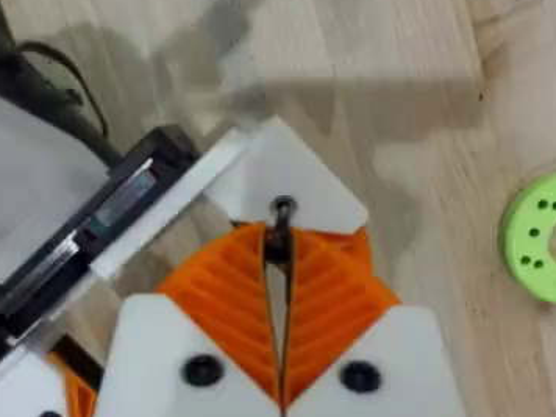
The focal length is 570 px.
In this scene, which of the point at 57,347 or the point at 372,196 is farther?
the point at 372,196

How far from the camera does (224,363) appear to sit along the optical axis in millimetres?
133

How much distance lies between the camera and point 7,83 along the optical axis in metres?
0.200

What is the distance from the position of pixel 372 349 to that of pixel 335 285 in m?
0.025

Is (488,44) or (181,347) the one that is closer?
(181,347)

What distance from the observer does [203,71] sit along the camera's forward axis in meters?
0.380

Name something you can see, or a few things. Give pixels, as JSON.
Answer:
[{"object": "thin black screw", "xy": [278, 244]}]

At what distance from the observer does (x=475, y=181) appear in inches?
15.21

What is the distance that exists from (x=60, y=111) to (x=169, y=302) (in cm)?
9.8

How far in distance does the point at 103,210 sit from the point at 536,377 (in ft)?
1.141

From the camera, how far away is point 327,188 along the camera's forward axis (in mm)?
211

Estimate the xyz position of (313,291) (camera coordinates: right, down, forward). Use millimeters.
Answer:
(10, 23, 156)

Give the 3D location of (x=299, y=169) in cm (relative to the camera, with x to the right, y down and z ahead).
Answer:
(0.8, -1.4, 20.9)

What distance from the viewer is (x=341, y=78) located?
378 mm

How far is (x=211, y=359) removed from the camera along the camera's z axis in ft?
0.439

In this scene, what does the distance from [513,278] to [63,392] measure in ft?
0.996

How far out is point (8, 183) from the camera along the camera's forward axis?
16.8cm

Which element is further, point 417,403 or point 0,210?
point 0,210
